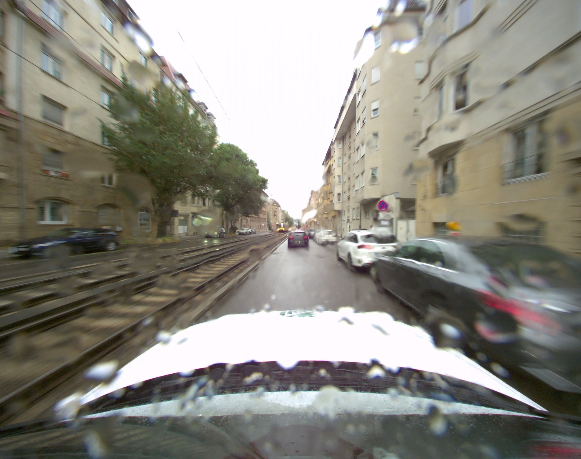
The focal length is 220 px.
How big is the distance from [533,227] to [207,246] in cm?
1859

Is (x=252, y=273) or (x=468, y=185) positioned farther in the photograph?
(x=468, y=185)

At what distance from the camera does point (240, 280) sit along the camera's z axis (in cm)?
638

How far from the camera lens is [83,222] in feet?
54.1

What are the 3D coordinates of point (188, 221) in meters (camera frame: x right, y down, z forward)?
(-15.91, -1.07, 32.50)

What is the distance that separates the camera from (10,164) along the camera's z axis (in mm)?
12313

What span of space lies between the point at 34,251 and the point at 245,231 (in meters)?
38.7

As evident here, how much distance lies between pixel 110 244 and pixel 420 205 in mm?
18513

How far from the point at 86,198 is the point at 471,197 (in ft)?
79.6

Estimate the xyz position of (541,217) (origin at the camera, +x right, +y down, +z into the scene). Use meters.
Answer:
(6.61, -0.28, 5.81)

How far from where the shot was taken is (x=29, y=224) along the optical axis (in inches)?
519

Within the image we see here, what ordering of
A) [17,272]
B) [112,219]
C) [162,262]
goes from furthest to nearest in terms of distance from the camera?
1. [112,219]
2. [162,262]
3. [17,272]

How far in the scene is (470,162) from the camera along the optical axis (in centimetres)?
826

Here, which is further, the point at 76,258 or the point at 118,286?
the point at 76,258

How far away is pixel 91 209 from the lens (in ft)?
56.2

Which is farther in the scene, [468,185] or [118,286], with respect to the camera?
[468,185]

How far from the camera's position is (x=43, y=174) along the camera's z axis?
13.9 meters

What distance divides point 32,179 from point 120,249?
633 cm

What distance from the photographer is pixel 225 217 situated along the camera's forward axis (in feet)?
159

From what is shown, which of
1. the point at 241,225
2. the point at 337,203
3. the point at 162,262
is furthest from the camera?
the point at 241,225

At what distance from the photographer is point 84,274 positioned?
284 inches

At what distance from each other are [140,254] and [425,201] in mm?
15689

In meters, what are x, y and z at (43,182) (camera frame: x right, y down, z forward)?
(-16.05, -2.86, 13.90)
